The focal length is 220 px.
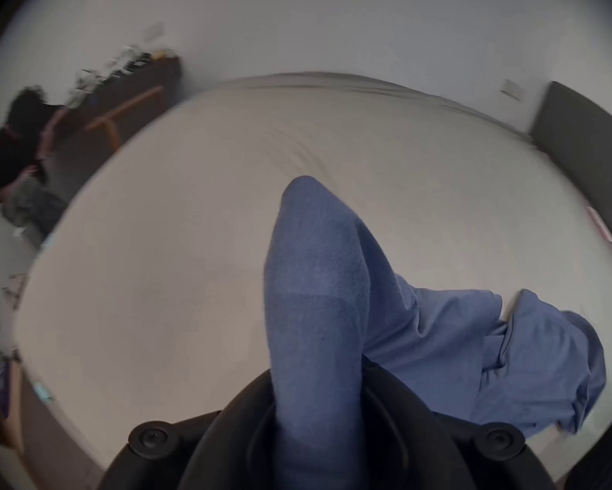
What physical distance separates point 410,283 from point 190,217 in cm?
28.3

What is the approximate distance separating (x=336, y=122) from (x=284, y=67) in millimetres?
874

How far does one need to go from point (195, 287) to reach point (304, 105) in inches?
22.95

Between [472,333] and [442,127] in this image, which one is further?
[442,127]

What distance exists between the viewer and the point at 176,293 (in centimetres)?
20.3

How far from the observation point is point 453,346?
150mm

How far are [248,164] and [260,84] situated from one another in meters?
0.758

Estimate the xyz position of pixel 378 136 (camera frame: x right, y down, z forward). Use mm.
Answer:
(153, -242, 426)

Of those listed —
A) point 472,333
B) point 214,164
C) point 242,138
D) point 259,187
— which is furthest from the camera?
point 242,138

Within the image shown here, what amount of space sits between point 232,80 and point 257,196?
3.806ft

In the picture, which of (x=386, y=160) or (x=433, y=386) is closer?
(x=433, y=386)

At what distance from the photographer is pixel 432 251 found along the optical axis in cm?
22.8

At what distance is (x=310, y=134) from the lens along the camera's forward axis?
415 mm

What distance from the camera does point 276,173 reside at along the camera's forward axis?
0.324 meters

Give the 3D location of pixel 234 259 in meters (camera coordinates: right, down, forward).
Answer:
(-0.077, 0.015, 0.227)

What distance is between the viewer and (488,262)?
0.216m

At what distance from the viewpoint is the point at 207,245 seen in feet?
0.788

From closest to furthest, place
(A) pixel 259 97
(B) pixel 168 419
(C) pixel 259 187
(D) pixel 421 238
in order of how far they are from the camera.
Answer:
(B) pixel 168 419, (D) pixel 421 238, (C) pixel 259 187, (A) pixel 259 97

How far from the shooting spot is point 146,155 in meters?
0.423

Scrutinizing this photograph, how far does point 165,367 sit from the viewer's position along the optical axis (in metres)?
0.156

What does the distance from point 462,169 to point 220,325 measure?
49.9 centimetres

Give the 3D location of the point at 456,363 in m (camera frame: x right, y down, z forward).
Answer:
(0.134, 0.107, 0.146)

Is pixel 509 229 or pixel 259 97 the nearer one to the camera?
pixel 509 229
